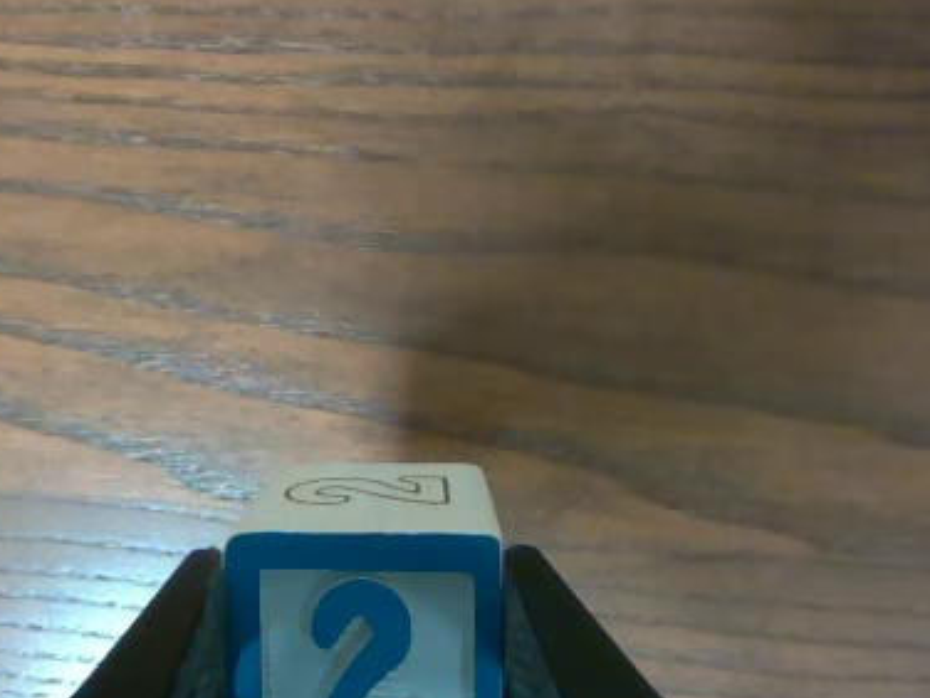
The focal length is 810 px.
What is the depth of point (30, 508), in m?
0.160
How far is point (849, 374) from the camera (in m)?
0.143
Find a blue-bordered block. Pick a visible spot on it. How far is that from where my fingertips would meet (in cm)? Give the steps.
Where the fingertips would meet: pixel (349, 612), depth ≈ 9.5 cm
Blue-bordered block: pixel (367, 543), depth ≈ 8.3 cm
Forward = object depth − fingertip depth = 8.3 − 9.5 = -1.2 cm
Right of the fingertips ≈ 0.2 cm
Down from the fingertips ≈ -1.1 cm
Straight-line distance = √(forward² + right² + down²) = √((-1.2)² + 0.2² + (-1.1)²) = 1.6 cm
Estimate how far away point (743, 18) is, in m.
0.150
